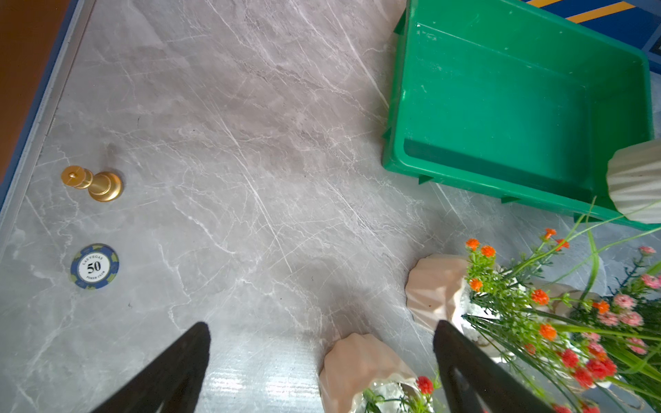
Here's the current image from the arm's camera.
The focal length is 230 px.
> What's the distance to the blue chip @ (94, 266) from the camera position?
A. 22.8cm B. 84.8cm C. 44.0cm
A
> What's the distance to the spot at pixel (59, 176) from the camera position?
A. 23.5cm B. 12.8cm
A
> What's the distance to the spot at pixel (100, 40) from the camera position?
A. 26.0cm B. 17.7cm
A
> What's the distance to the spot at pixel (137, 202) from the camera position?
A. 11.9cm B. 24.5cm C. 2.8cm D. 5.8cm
B
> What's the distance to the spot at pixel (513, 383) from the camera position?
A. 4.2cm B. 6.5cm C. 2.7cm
B
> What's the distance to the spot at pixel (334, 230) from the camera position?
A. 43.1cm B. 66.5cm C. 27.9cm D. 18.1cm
C
